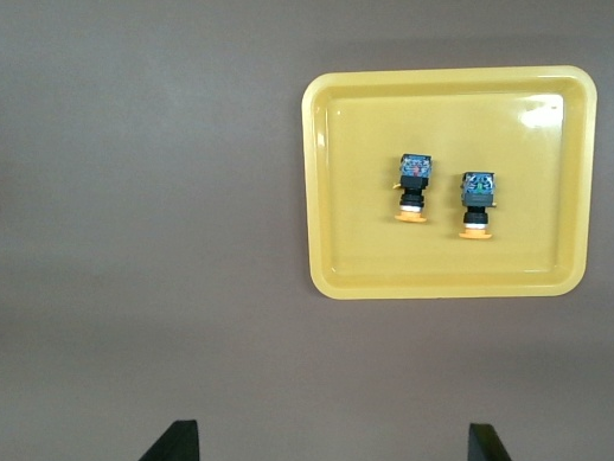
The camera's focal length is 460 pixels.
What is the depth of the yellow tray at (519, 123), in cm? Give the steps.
Actual size ~ 33.1 cm
Edges: (306, 185), (590, 180)
Apparent size = sqrt((590 - 306)**2 + (185 - 180)**2) = 284 px
Distance from the camera = focal length * actual size / apparent size = 460 * 33.1 / 284 = 53.6 cm
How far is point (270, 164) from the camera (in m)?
0.565
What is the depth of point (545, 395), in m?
0.609
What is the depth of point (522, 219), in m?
0.568
